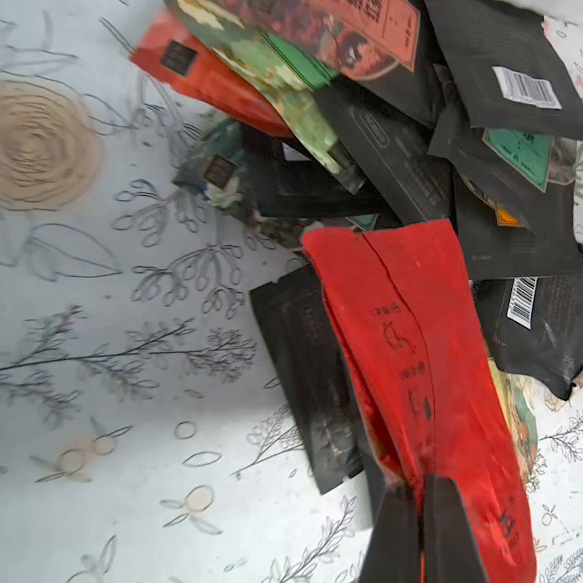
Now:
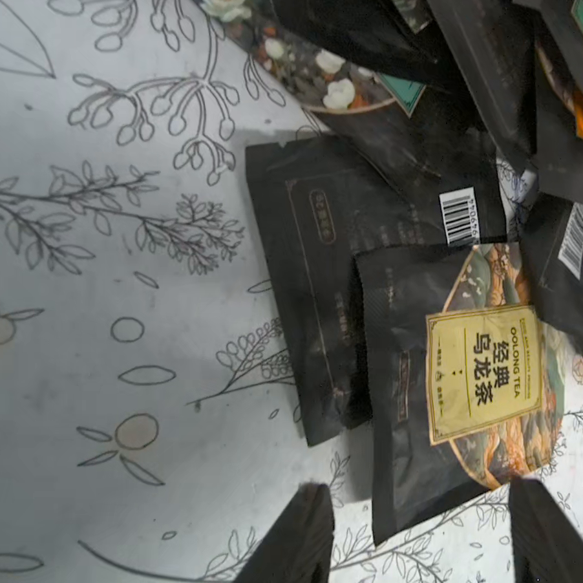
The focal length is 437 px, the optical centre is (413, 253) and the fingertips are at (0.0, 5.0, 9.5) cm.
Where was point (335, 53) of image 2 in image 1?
[304, 211]
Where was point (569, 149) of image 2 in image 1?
[492, 240]
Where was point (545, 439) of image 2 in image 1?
[522, 463]
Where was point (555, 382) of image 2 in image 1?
[525, 415]
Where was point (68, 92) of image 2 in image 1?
[130, 280]
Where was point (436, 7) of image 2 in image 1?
[368, 167]
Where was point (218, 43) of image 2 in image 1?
[223, 219]
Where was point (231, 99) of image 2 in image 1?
[236, 255]
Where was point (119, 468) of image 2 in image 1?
[191, 525]
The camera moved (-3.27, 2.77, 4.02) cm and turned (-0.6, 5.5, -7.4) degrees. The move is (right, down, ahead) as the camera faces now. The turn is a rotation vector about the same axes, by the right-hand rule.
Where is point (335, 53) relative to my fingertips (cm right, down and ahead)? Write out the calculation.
Same point in image 1: (304, 211)
Lens distortion: small
Without the rotation = (304, 211) rotated by (0.6, -5.5, 7.4) degrees = (265, 188)
Parallax in y = 188 − 53 = 135 px
Pixels from centre = 188 − 253 = -65 px
Depth = (focal length × move down − pixels from centre × move ahead) ÷ parallax = (437 × 2.77 − (-65) × 4.02) ÷ 135 = (1210.49 − (-261.3)) ÷ 135 = 1471.79 ÷ 135 = 10.9 cm
Right of the camera ≈ -2.0 cm
Down from the camera ≈ -4.7 cm
From the fingertips = (right, down, depth) − fingertips = (-2.0, -4.7, 10.9) − (0.0, 5.0, 9.5) = (-2.0, -9.7, 1.4) cm
Between the fingers? no
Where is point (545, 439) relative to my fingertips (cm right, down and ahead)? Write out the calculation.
Same point in image 1: (522, 463)
Lens distortion: small
Without the rotation = (522, 463) rotated by (0.6, -5.5, 7.4) degrees = (451, 463)
Parallax in x = 451 − 545 = -94 px
Pixels from centre = 451 − 413 = 38 px
Depth = (focal length × move right − pixels from centre × move ahead) ÷ parallax = (437 × (-3.27) − 38 × 4.02) ÷ (-94) = (-1428.99 − 152.76) ÷ (-94) = -1581.75 ÷ (-94) = 16.8 cm
Right of the camera ≈ 5.1 cm
Down from the camera ≈ 6.7 cm
From the fingertips = (right, down, depth) − fingertips = (5.1, 6.7, 16.8) − (0.0, 5.0, 9.5) = (5.1, 1.7, 7.3) cm
Between the fingers? no
